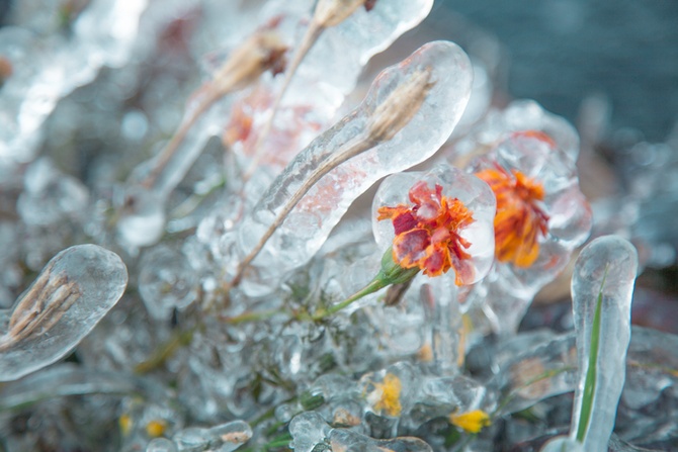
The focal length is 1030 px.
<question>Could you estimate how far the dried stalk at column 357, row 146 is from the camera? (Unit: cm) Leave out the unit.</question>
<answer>33.8</answer>
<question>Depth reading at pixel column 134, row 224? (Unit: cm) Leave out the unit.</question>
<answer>44.8</answer>
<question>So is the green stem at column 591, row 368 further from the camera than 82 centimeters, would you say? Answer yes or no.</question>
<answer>no</answer>
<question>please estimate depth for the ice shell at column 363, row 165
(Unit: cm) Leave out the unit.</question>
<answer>34.6</answer>
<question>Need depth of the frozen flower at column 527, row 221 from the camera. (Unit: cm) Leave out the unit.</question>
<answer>38.1</answer>
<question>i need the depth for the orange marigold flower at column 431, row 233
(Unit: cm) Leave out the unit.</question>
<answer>33.6</answer>
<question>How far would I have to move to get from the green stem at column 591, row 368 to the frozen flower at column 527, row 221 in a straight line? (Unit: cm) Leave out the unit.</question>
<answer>6.4</answer>
